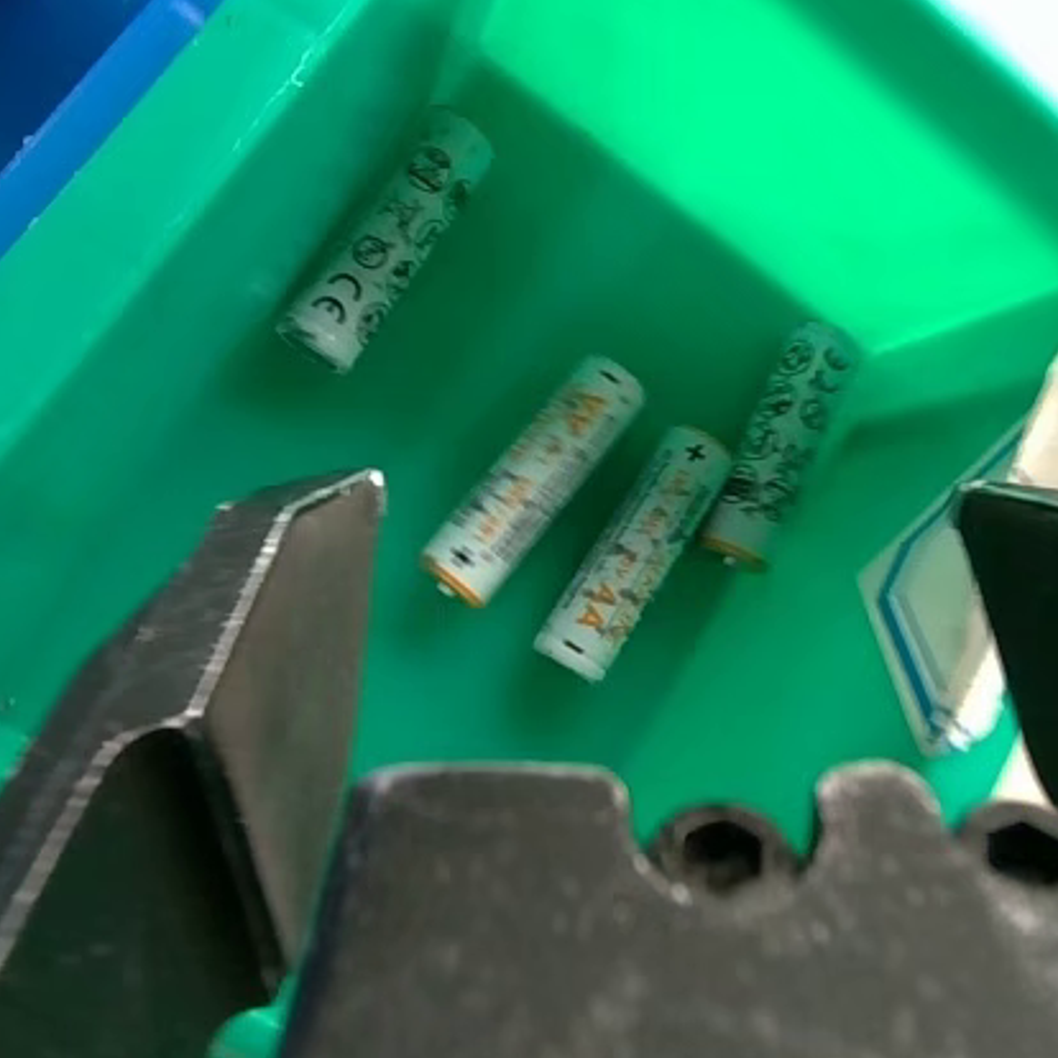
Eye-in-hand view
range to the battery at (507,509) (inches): 8.3
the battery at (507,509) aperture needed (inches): 0.6
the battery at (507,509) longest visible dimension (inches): 2.5
